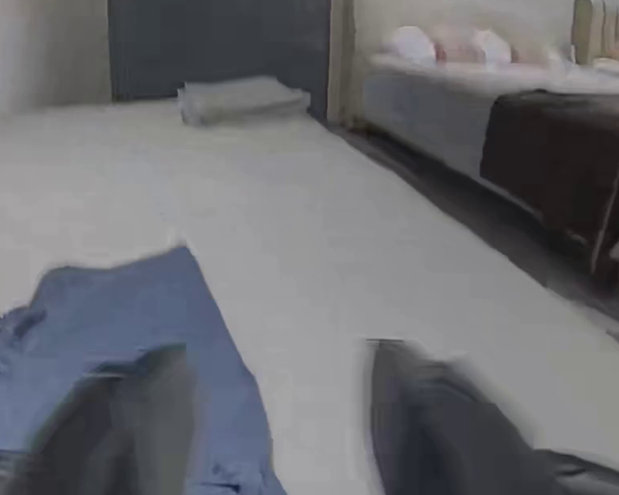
From the camera's viewpoint, the closer of the spot at (538, 193) and the spot at (272, 398) is the spot at (272, 398).
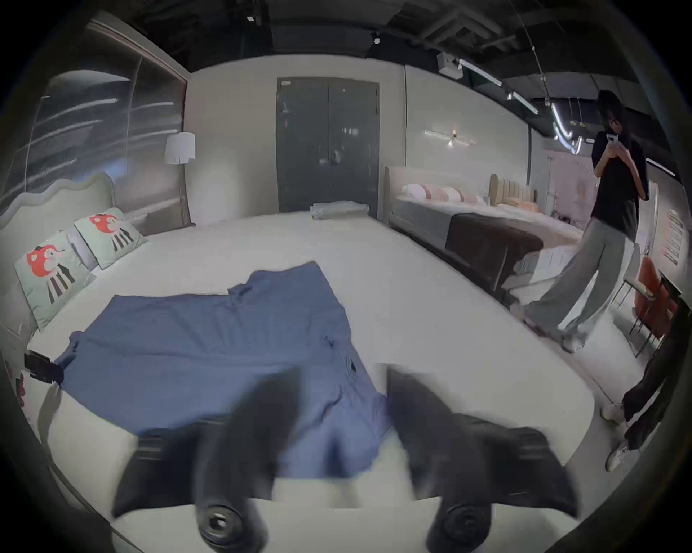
From the camera's viewpoint, the closer of the spot at (460, 251) and the spot at (396, 165) is the spot at (460, 251).
